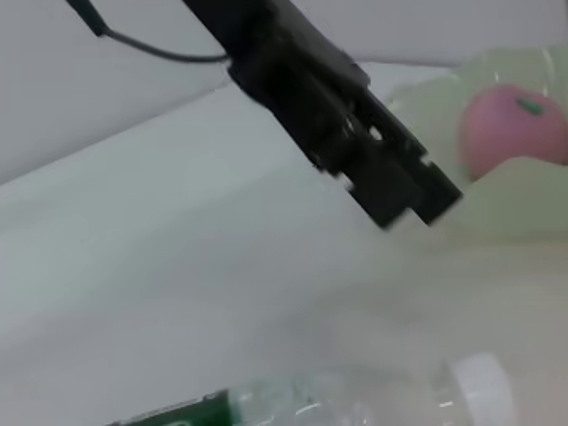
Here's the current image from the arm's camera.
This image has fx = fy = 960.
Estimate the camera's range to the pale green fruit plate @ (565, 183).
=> Estimated at 47 centimeters.
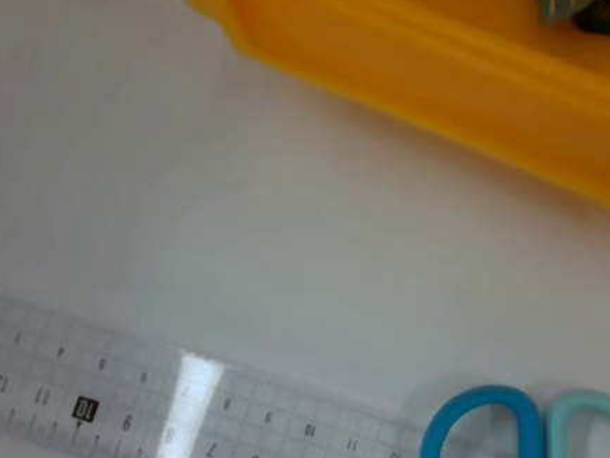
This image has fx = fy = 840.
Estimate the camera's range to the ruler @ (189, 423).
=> Estimated at 19 centimeters.
